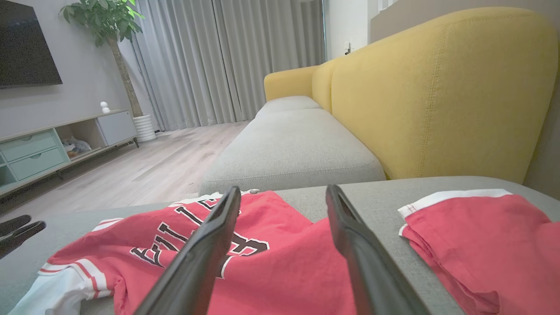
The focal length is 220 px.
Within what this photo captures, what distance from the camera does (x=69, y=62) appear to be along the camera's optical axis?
7.396ft

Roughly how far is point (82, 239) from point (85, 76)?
321.5 centimetres

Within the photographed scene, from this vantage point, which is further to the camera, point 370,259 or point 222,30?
point 222,30

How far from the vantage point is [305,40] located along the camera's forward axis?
318.4 cm

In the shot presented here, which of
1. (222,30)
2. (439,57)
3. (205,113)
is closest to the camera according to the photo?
(439,57)

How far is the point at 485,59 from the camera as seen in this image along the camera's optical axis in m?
0.408

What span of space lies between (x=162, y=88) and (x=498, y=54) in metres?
4.074

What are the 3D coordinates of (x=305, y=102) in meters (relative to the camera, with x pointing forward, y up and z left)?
(1.980, 0.669, -0.234)

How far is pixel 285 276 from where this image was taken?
0.625 feet

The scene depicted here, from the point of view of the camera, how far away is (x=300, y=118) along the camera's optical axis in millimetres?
1157

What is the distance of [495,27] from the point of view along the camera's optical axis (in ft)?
1.293

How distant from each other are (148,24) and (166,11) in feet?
1.109

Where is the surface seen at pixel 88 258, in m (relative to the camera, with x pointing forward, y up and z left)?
(0.272, -0.110, 0.251)

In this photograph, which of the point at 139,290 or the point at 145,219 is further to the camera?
the point at 145,219

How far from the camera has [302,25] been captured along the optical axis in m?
3.111

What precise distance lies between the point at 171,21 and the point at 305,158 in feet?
12.325

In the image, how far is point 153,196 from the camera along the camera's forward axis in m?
1.352

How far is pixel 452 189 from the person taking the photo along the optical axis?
0.363 meters

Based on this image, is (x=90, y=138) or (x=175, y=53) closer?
(x=90, y=138)

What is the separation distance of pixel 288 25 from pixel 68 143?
10.151ft

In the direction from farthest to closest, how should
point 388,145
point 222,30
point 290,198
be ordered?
point 222,30, point 388,145, point 290,198

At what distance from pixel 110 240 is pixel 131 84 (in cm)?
350.2

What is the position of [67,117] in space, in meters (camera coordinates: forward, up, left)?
(2.183, 0.609, 2.248)
